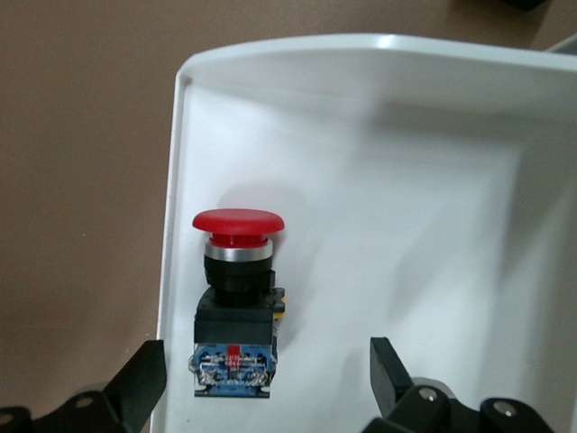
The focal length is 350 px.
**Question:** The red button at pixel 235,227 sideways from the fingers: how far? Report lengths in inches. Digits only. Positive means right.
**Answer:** -0.5

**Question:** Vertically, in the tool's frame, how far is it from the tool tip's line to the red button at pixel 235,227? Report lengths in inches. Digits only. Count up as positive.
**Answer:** +2.3

